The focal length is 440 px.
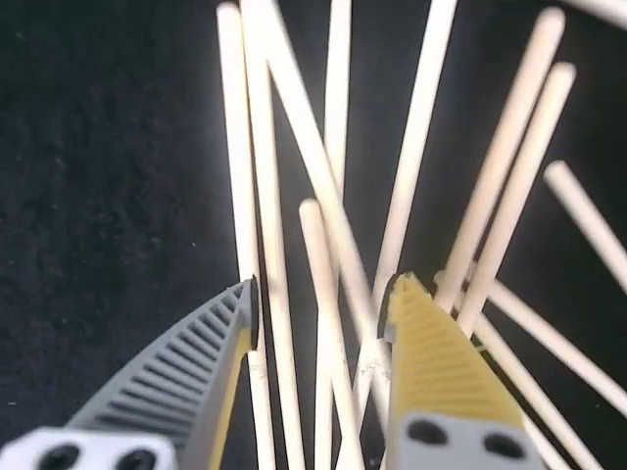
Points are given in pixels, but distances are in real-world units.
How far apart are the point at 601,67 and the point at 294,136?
0.269ft

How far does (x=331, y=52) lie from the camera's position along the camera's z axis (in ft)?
0.37

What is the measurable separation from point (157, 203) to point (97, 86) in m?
0.03

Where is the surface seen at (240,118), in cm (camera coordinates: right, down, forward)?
(-1.6, -2.9, 11.6)

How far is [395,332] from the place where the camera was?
105 mm

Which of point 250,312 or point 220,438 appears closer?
point 220,438

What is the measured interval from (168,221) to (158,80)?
0.04 m

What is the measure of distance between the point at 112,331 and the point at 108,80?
2.91 inches

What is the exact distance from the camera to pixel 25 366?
0.464 feet

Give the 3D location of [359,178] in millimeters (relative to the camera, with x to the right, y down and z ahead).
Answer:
(16, -14, 124)

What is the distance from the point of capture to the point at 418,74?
116mm

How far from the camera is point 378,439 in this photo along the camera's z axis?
15.7 centimetres

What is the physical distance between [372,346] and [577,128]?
8.5cm

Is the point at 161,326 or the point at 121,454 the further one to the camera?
the point at 161,326

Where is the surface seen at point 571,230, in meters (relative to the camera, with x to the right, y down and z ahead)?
(0.079, 0.001, 0.131)

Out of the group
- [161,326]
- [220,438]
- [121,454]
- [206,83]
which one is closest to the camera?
[121,454]

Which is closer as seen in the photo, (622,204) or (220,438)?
(220,438)

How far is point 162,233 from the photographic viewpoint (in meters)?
0.13

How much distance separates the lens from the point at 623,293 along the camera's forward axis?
13.9 centimetres

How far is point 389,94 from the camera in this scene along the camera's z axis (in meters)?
0.12

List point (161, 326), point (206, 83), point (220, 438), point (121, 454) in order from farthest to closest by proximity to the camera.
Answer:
point (161, 326), point (206, 83), point (220, 438), point (121, 454)

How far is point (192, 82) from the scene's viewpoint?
115 millimetres

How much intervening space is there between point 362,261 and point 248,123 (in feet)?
0.17
